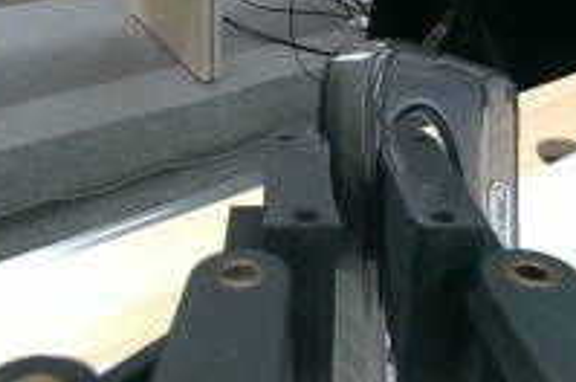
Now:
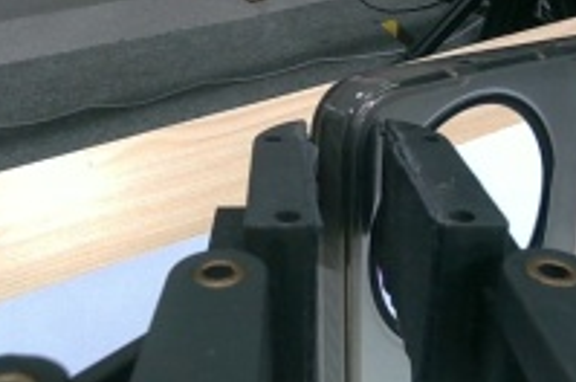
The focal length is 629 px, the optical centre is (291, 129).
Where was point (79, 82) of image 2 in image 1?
[35, 175]
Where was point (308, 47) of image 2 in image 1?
[262, 126]
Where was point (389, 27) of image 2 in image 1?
hidden
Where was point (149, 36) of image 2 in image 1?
[104, 124]
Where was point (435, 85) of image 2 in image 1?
moved
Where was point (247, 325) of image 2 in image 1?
on the gripper
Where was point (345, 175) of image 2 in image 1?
moved
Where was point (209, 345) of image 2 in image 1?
on the gripper
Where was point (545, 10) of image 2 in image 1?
hidden
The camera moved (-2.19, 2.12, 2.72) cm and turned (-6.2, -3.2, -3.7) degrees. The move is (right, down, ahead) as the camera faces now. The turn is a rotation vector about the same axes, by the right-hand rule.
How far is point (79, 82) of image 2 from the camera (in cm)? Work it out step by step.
Same point in image 1: (35, 175)
Lens distortion: small
With the camera's turn undone = (35, 175) rotated by (6.2, 3.2, 3.7) degrees = (75, 91)
Disparity in y = 91 − 82 = 9 px, too small to triangulate
Estimated depth ≈ 145.7 cm
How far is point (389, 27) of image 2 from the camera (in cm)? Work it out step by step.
Same point in image 1: hidden, so can't triangulate
Estimated depth ≈ 172.7 cm
